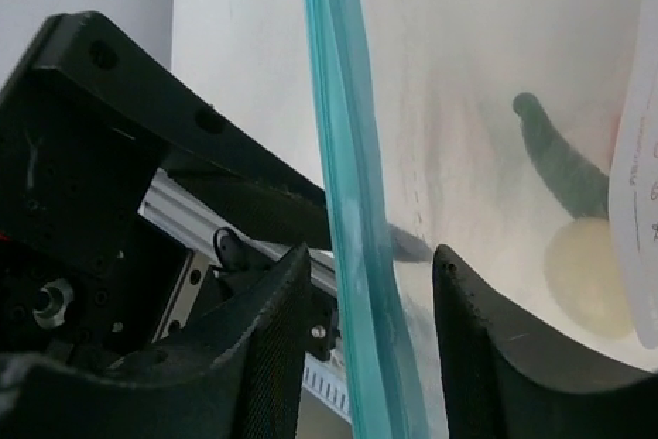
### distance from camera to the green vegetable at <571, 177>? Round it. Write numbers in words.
Thirteen inches.

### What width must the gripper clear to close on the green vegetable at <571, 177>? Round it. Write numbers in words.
One inch.

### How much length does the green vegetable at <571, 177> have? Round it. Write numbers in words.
Three inches.

